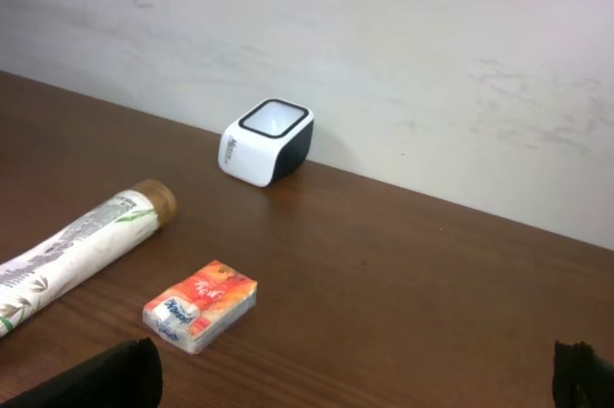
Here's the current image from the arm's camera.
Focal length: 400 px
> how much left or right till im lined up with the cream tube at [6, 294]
Left: 9.2 inches
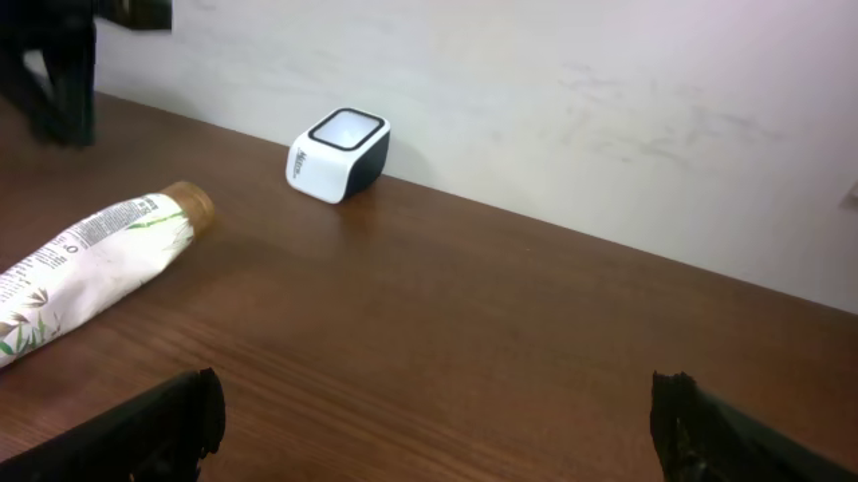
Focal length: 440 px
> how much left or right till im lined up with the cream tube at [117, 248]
Left: 8.8 inches
